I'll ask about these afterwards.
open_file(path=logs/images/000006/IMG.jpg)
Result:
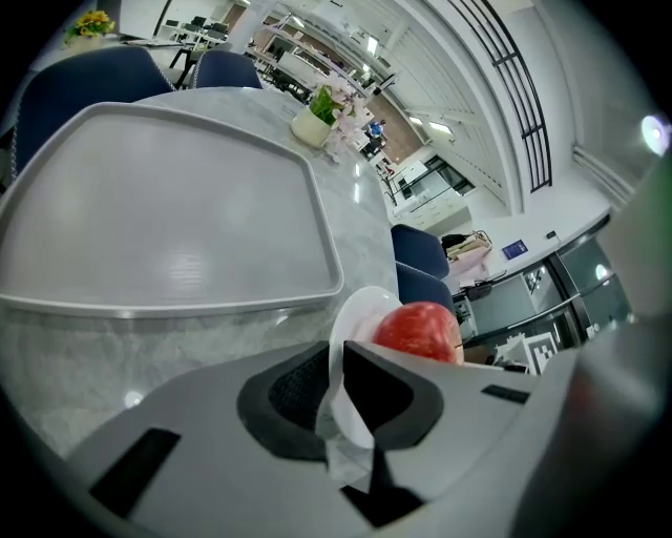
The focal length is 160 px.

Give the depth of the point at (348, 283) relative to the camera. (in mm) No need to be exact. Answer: 249 mm.
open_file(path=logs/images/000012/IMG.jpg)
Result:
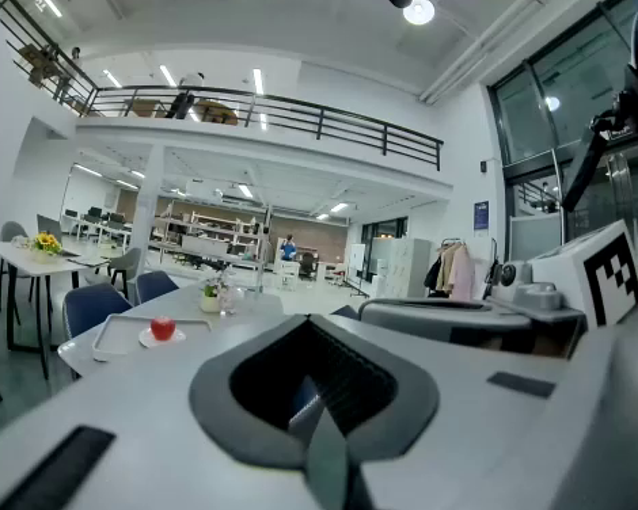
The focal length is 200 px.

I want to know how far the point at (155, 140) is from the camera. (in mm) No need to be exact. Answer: 2466 mm.
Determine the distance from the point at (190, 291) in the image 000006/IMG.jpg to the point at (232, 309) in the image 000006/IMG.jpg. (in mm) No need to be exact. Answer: 39 mm.
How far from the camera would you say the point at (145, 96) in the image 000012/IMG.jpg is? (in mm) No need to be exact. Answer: 2562 mm.
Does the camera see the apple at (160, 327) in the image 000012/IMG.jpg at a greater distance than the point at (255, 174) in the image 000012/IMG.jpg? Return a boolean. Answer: False
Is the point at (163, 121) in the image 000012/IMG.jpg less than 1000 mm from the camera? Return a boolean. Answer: False
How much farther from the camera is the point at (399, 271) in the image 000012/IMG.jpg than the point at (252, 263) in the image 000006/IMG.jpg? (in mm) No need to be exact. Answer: 4304 mm.
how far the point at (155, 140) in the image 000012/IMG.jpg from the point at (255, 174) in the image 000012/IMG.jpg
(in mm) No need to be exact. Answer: 2117 mm.
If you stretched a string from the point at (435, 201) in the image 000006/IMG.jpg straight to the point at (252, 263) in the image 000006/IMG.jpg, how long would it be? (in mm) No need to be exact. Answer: 4741 mm.
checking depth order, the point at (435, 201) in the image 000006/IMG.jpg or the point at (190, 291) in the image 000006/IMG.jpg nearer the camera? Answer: The point at (190, 291) in the image 000006/IMG.jpg.
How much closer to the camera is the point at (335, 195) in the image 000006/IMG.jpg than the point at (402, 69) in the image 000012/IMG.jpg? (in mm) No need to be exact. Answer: 2882 mm.
